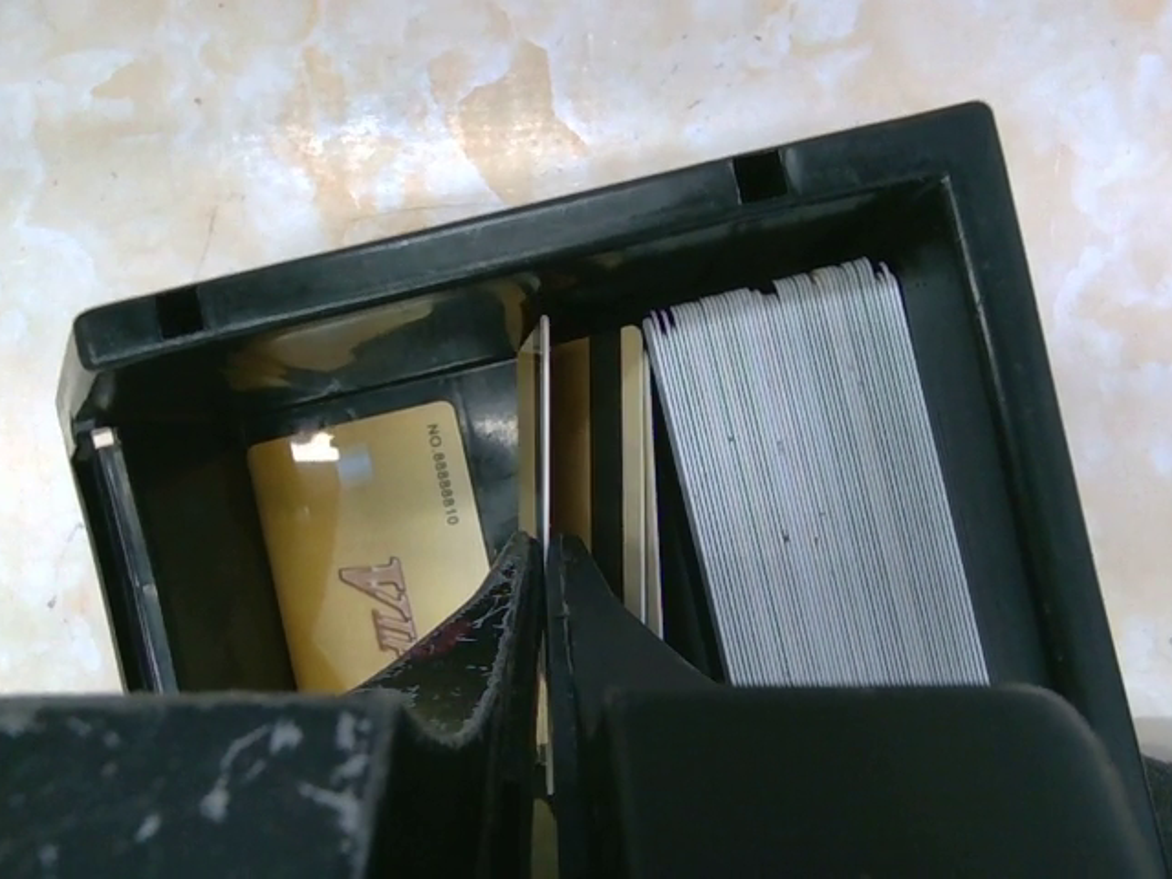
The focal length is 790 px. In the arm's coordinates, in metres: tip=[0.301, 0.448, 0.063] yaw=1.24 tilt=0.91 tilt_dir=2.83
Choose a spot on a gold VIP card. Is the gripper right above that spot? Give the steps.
Gold VIP card: at (370, 541)
Where the gripper would land: (557, 535)
Error right in the image: about -0.046 m
Error up in the image: about -0.001 m
Image right, in the arm's axes = (cos(yaw), sin(yaw)) = (cos(1.24), sin(1.24)) = (0.325, 0.946)
Image up, in the arm's axes = (-sin(yaw), cos(yaw)) = (-0.946, 0.325)
Move = error right * image right + error up * image up = -0.046 * (0.325, 0.946) + (-0.001) * (-0.946, 0.325) = (-0.014, -0.044) m
Target = tip + move = (0.301, 0.448) + (-0.014, -0.044) = (0.287, 0.404) m
Distance to move = sqrt((-0.014)^2 + (-0.044)^2) = 0.046 m
Lined up (within 0.02 m)? 0.046 >= 0.02, so no
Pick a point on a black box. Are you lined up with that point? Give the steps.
Black box: at (528, 229)
Where the gripper would land: (557, 535)
Error right in the image: about -0.001 m
Error up in the image: about 0.052 m
Image right, in the arm's axes = (cos(yaw), sin(yaw)) = (cos(1.24), sin(1.24)) = (0.325, 0.946)
Image up, in the arm's axes = (-sin(yaw), cos(yaw)) = (-0.946, 0.325)
Move = error right * image right + error up * image up = -0.001 * (0.325, 0.946) + 0.052 * (-0.946, 0.325) = (-0.050, 0.016) m
Target = tip + move = (0.301, 0.448) + (-0.050, 0.016) = (0.251, 0.464) m
Distance to move = sqrt((-0.050)^2 + 0.016^2) = 0.052 m
Lined up (within 0.02 m)? 0.052 >= 0.02, so no
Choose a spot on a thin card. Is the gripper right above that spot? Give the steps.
Thin card: at (541, 412)
Where the gripper would land: (557, 535)
Error right in the image: about -0.001 m
Error up in the image: about 0.027 m
Image right, in the arm's axes = (cos(yaw), sin(yaw)) = (cos(1.24), sin(1.24)) = (0.325, 0.946)
Image up, in the arm's axes = (-sin(yaw), cos(yaw)) = (-0.946, 0.325)
Move = error right * image right + error up * image up = -0.001 * (0.325, 0.946) + 0.027 * (-0.946, 0.325) = (-0.026, 0.008) m
Target = tip + move = (0.301, 0.448) + (-0.026, 0.008) = (0.275, 0.456) m
Distance to move = sqrt((-0.026)^2 + 0.008^2) = 0.027 m
Lined up (within 0.02 m)? 0.027 >= 0.02, so no
